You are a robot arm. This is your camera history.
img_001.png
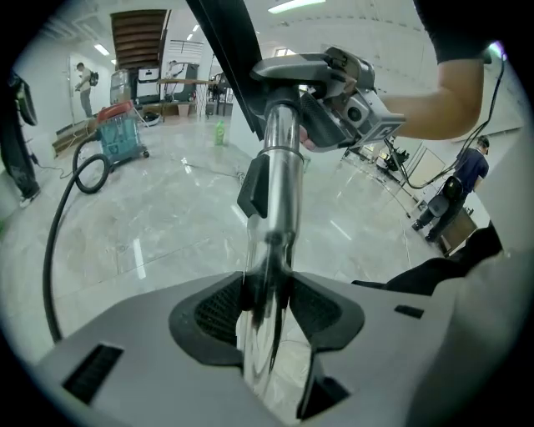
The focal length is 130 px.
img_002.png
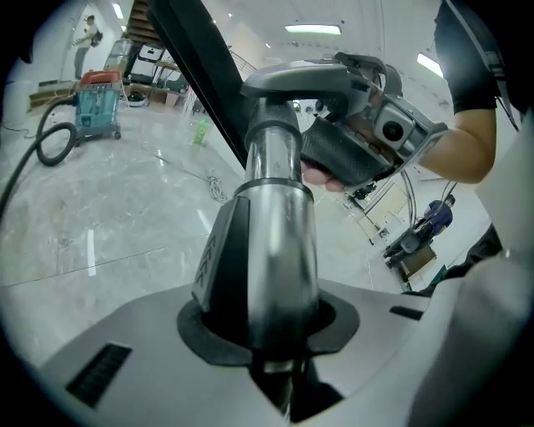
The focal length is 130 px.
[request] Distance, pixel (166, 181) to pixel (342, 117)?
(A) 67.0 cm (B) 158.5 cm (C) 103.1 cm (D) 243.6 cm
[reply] A
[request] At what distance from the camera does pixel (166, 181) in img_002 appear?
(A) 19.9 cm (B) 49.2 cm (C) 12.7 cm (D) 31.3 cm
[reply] B
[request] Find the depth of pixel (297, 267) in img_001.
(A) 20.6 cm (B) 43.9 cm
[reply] B
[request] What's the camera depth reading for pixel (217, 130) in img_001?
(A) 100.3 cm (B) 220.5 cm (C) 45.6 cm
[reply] A
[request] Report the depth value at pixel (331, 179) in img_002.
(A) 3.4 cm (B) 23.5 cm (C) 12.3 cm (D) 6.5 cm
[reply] C
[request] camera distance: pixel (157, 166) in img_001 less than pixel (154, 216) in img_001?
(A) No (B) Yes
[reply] A
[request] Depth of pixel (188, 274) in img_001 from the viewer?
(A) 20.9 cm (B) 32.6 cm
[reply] B
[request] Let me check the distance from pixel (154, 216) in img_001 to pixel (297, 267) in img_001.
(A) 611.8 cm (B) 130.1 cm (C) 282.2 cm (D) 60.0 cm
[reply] D
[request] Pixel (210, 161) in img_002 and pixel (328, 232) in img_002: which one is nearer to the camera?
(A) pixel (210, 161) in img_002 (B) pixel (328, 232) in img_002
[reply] A
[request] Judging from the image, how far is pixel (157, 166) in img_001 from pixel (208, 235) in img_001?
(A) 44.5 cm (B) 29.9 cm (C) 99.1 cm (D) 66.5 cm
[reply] D
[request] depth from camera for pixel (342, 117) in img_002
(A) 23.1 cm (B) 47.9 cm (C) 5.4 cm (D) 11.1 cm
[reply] D
